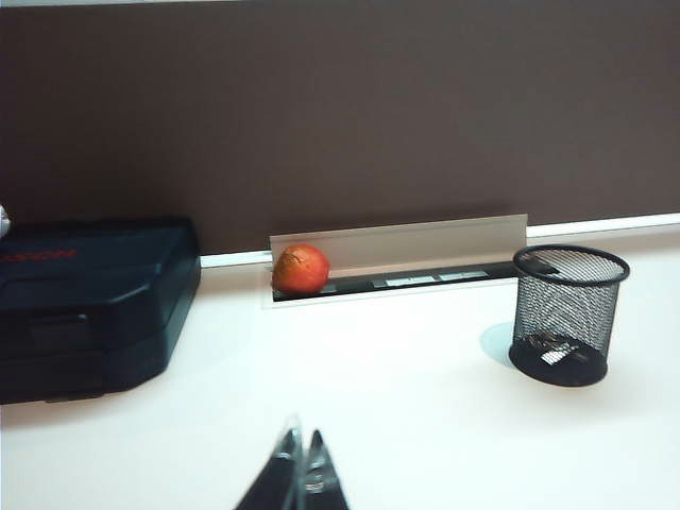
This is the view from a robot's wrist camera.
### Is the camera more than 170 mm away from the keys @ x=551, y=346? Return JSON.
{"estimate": true}

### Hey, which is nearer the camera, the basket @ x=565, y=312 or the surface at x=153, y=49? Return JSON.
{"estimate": "basket @ x=565, y=312"}

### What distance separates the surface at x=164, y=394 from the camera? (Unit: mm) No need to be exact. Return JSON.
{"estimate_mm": 426}

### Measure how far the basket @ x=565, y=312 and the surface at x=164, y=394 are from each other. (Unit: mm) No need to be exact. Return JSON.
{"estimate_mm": 349}

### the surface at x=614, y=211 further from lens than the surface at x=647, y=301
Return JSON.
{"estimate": true}

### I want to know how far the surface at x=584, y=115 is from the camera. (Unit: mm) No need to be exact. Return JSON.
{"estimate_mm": 686}

